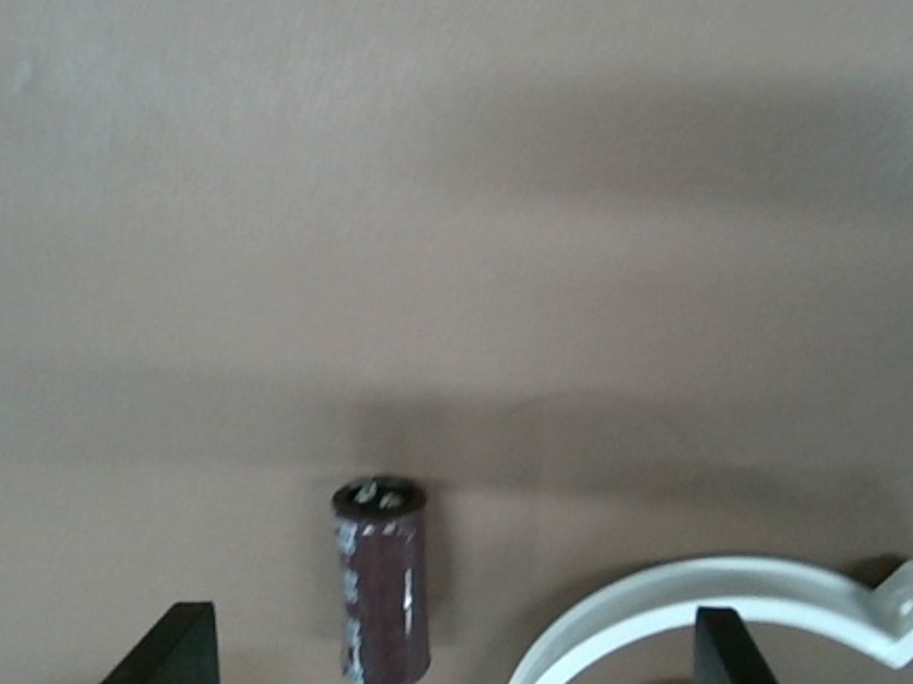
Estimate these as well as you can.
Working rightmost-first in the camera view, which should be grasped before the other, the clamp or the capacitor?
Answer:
the clamp
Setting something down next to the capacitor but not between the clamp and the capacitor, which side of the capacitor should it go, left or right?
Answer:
left
